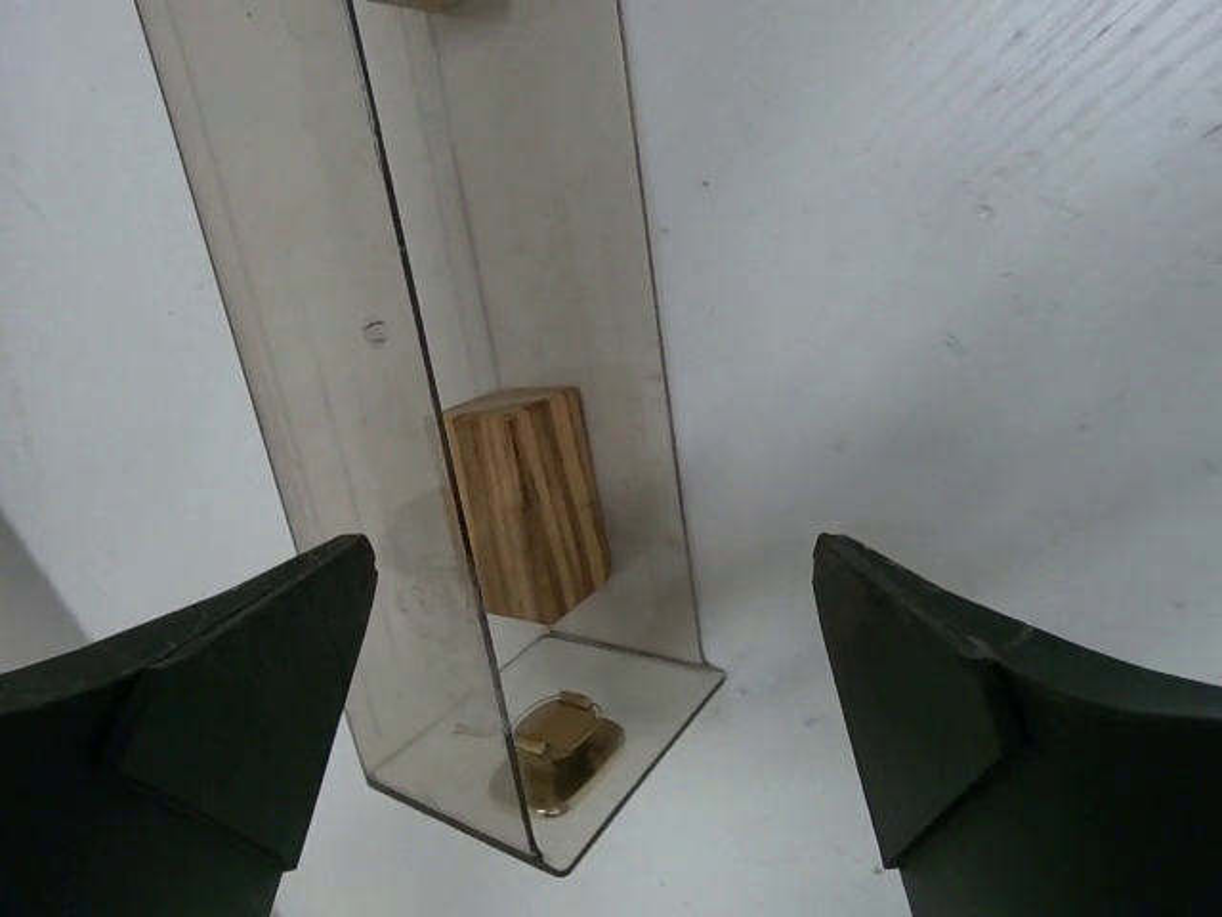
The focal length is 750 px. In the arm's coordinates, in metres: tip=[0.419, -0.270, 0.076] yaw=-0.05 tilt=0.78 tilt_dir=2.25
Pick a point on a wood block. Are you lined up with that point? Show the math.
Wood block: pixel (520, 444)
Spot straight below the gripper: (712, 471)
Gap right in the image ~ -0.041 m
Gap up in the image ~ 0.007 m
Image right, in the arm's axes = (cos(yaw), sin(yaw)) = (cos(-0.05), sin(-0.05)) = (0.999, -0.050)
Image up, in the arm's axes = (-sin(yaw), cos(yaw)) = (0.050, 0.999)
Move = gap right * image right + gap up * image up = -0.041 * (0.999, -0.050) + 0.007 * (0.050, 0.999) = (-0.041, 0.009) m
New position = tip + move = (0.419, -0.270) + (-0.041, 0.009) = (0.378, -0.261) m
Distance to move = sqrt((-0.041)**2 + 0.009**2) = 0.042 m
Lined up (within 0.02 m)? 0.042 >= 0.02, so no
